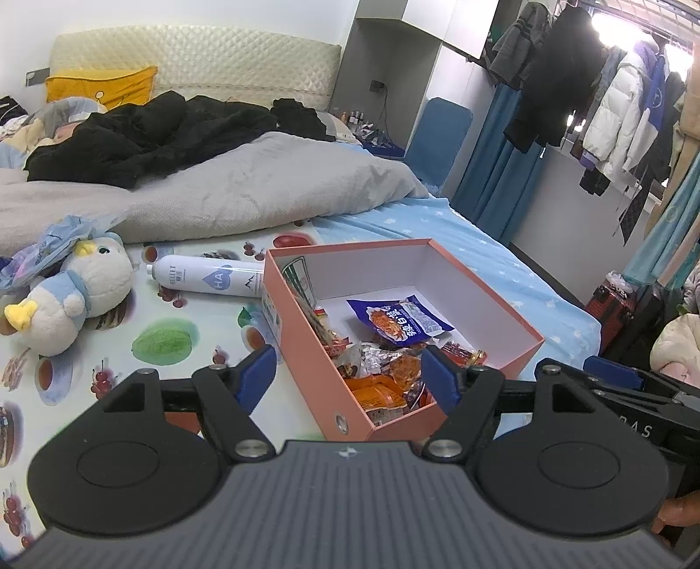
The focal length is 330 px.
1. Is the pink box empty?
No, it holds packets.
2. the depth at the open pink box located at (306, 376)?
392 millimetres
3. Is the grey duvet located at (228, 192) farther from the camera than the white spray can located at (205, 280), or is it the other way around?
the grey duvet
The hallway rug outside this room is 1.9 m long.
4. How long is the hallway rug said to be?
1.9 m
5. What depth would a depth sensor at the camera report for the blue packet located at (403, 321)?
544 millimetres
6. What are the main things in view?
Bed, bedding, yellow pillow, plush toy, white cylinder, pink box of packets, hanging clothes, blue curtain, gripper.
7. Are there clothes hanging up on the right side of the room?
Yes, several garments.
8. What's the length of the vector from the blue packet located at (403, 321) to the white spray can located at (205, 280)?
334 millimetres
